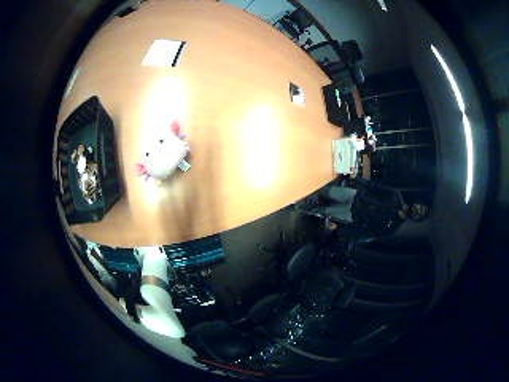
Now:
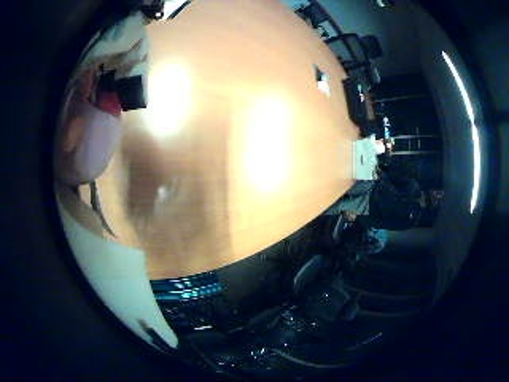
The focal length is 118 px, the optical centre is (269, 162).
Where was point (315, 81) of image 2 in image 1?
[290, 97]
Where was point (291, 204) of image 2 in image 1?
[270, 190]
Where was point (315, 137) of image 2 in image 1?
[288, 143]
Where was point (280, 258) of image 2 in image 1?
[277, 248]
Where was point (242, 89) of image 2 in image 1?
[232, 120]
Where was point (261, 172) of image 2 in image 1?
[247, 169]
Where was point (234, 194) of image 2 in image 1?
[231, 182]
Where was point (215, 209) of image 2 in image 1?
[221, 190]
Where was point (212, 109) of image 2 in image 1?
[216, 134]
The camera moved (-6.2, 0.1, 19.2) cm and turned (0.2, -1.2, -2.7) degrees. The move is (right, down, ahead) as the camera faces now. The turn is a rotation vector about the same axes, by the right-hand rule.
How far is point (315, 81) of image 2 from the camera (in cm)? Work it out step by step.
Same point in image 1: (290, 97)
Lens distortion: too large to triangulate
Estimated depth ≈ 48.1 cm
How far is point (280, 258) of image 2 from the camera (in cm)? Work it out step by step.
Same point in image 1: (277, 248)
Lens distortion: too large to triangulate
Estimated depth ≈ 138.3 cm
